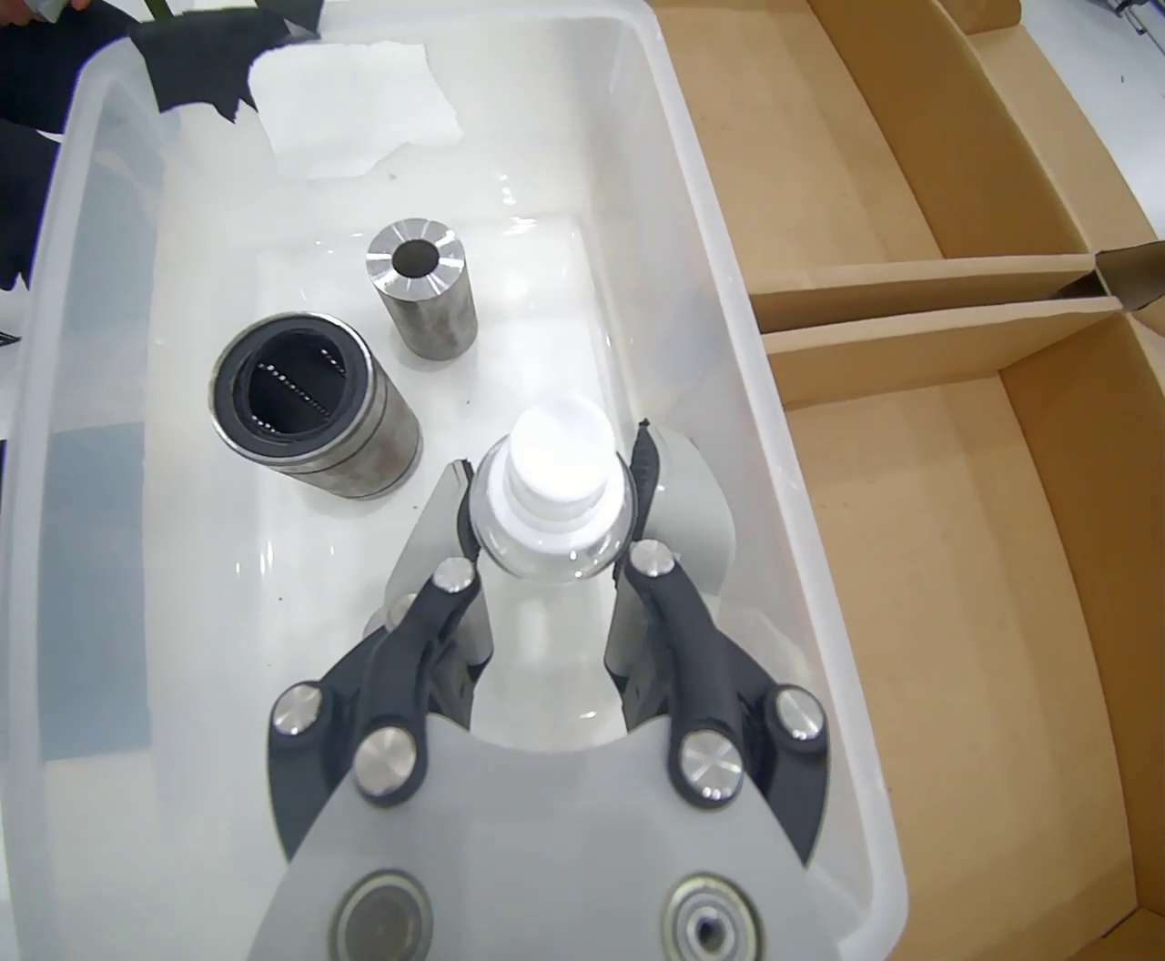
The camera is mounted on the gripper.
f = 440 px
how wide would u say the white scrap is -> It's about 4.7 cm across.
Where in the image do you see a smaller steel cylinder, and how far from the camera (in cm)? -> <426, 286>, 16.5 cm
